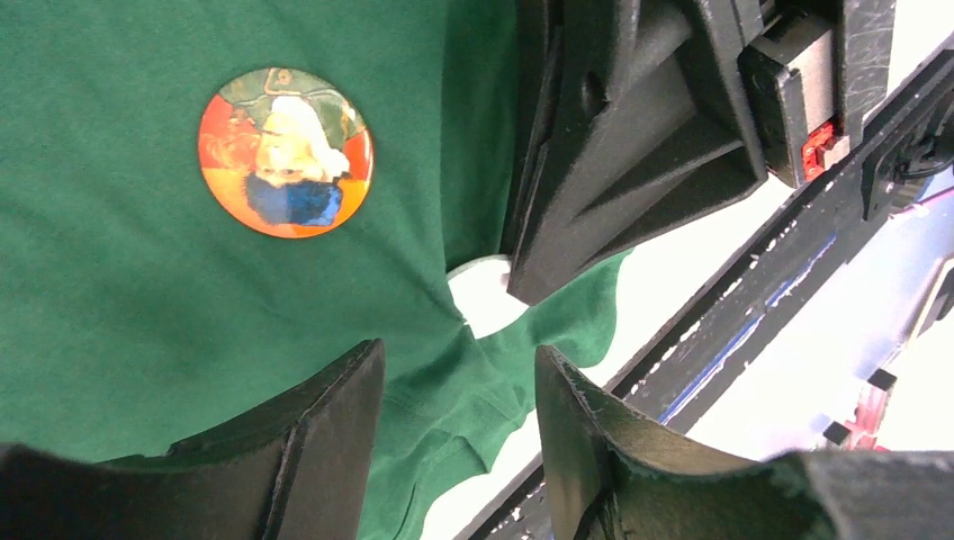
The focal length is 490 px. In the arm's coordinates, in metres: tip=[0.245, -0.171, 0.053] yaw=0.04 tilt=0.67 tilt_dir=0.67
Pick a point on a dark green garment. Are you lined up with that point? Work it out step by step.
Dark green garment: at (135, 339)
Spot straight below the gripper: (405, 298)
Error right in the picture ~ -0.082 m
Error up in the picture ~ 0.011 m (as if seen from straight overhead; perspective puts the point's pixel below the landing spot)
Picture right, in the arm's axes = (cos(yaw), sin(yaw)) = (cos(0.04), sin(0.04)) = (0.999, 0.040)
Picture up, in the arm's axes = (-sin(yaw), cos(yaw)) = (-0.040, 0.999)
Move = error right * picture right + error up * picture up = -0.082 * (0.999, 0.040) + 0.011 * (-0.040, 0.999) = (-0.082, 0.008) m
Target = tip + move = (0.245, -0.171) + (-0.082, 0.008) = (0.163, -0.163) m
Length of the move = sqrt((-0.082)**2 + 0.008**2) = 0.082 m
Lined up (within 0.02 m)? 0.082 >= 0.02, so no
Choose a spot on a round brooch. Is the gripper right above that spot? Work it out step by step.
Round brooch: at (287, 152)
Spot straight below the gripper: (405, 298)
Error right in the picture ~ -0.034 m
Error up in the picture ~ 0.058 m
Picture right, in the arm's axes = (cos(yaw), sin(yaw)) = (cos(0.04), sin(0.04)) = (0.999, 0.040)
Picture up, in the arm's axes = (-sin(yaw), cos(yaw)) = (-0.040, 0.999)
Move = error right * picture right + error up * picture up = -0.034 * (0.999, 0.040) + 0.058 * (-0.040, 0.999) = (-0.036, 0.057) m
Target = tip + move = (0.245, -0.171) + (-0.036, 0.057) = (0.209, -0.114) m
Length of the move = sqrt((-0.036)**2 + 0.057**2) = 0.067 m
Lined up (within 0.02 m)? 0.067 >= 0.02, so no
